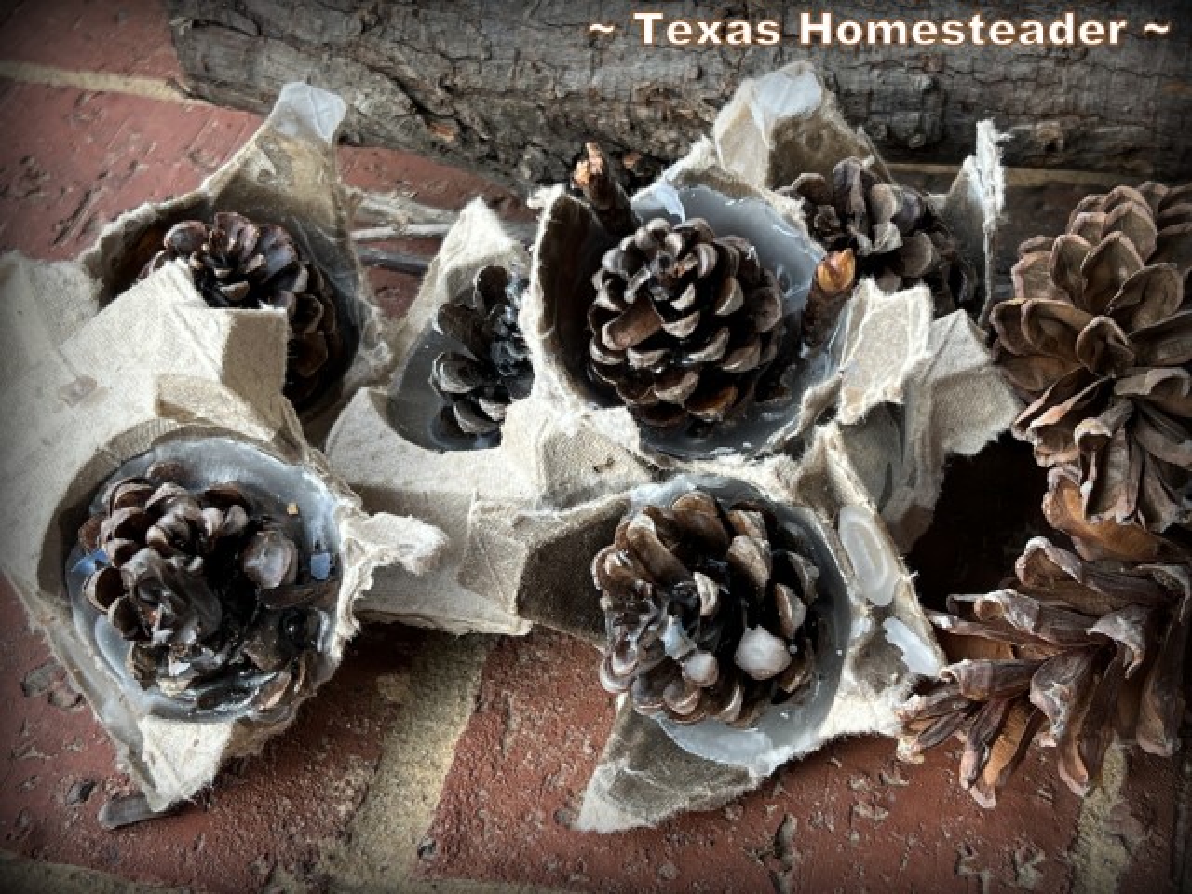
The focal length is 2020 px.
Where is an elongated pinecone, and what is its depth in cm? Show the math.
Position in the image: (1060, 669)
Opposite edges: (900, 747), (1191, 598)
Apparent size = sqrt((1191 - 900)**2 + (747 - 598)**2) = 327 px
Actual size ~ 6.0 cm
Distance from the camera = focal length * actual size / apparent size = 2020 * 6.0 / 327 = 37.1 cm
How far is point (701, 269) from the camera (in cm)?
39.6
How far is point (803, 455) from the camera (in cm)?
39.7
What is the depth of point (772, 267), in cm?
41.7
